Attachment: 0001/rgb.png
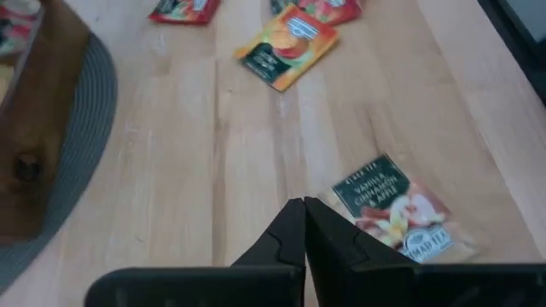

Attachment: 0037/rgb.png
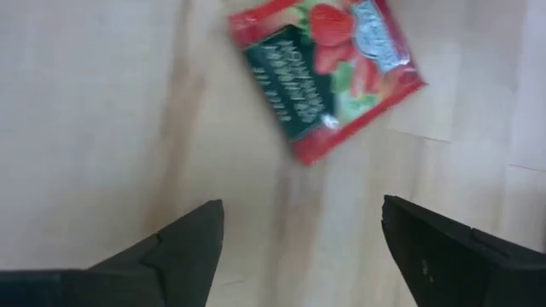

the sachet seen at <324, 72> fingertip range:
6 centimetres
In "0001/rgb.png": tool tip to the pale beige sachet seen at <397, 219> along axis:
4 centimetres
